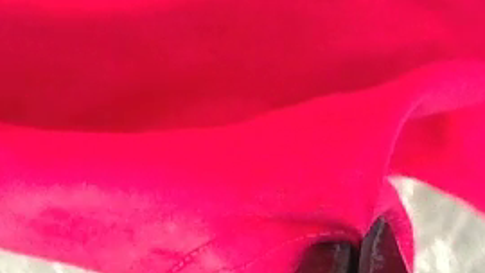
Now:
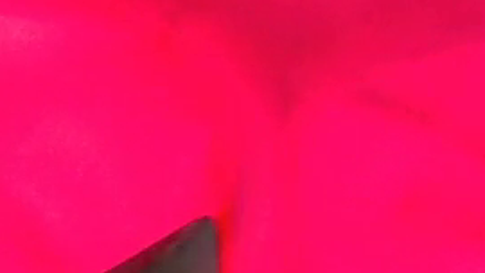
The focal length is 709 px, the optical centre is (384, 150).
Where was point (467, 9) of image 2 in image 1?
out of view
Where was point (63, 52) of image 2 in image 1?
out of view
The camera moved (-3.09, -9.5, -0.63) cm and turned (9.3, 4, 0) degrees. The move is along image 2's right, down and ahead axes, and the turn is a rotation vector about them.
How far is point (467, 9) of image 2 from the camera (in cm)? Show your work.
Match in image 1: out of view, so can't triangulate
Depth by eye ≈ 21.9 cm
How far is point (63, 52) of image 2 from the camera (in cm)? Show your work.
Match in image 1: out of view, so can't triangulate
Depth by eye ≈ 17.9 cm
